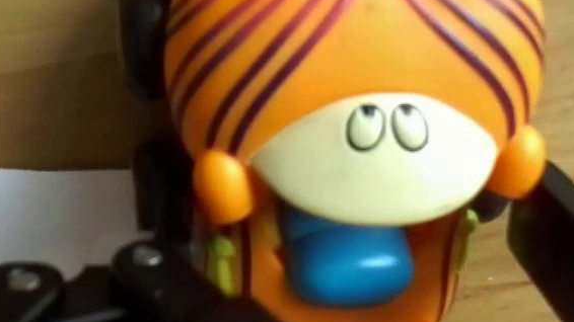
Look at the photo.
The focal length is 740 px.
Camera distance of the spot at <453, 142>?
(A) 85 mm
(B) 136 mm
(B) 136 mm
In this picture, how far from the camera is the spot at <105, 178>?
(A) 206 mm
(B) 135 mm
(A) 206 mm
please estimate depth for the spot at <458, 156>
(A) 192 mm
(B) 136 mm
(B) 136 mm
